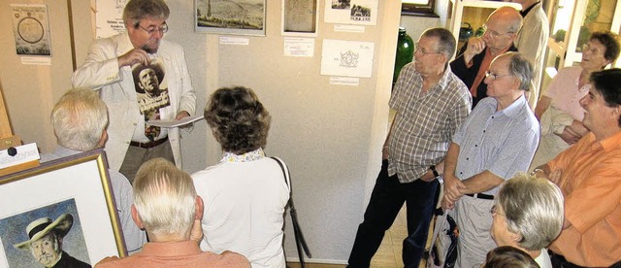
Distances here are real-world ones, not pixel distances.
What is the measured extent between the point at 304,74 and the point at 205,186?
1516mm

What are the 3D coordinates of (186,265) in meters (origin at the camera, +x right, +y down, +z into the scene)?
(-0.33, 0.35, 1.35)

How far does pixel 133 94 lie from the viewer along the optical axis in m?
2.69

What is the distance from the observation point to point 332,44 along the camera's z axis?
3.04m

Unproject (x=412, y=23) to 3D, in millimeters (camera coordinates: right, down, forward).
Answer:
(1459, -1569, 7148)

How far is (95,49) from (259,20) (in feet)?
3.04

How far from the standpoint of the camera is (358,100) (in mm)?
3164

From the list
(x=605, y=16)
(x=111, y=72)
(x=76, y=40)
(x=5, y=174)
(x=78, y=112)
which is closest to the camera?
(x=5, y=174)

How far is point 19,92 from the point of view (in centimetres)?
310

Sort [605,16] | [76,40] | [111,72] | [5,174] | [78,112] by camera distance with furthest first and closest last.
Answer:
[605,16] > [76,40] > [111,72] > [78,112] > [5,174]

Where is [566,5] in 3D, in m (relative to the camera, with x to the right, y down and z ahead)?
(2.30, -1.16, 4.51)

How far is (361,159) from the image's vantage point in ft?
10.8

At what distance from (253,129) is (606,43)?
2.45m

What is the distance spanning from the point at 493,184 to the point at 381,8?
48.0 inches

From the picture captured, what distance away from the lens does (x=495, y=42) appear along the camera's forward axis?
340 cm

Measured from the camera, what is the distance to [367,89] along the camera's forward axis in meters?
3.14

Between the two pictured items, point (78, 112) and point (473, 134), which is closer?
point (78, 112)

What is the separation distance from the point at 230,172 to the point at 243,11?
1460mm

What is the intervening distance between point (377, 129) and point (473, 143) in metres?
0.76

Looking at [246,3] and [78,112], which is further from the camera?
[246,3]

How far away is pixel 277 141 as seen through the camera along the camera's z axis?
326 cm

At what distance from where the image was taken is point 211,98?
1.91m

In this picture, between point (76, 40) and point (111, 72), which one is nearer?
point (111, 72)
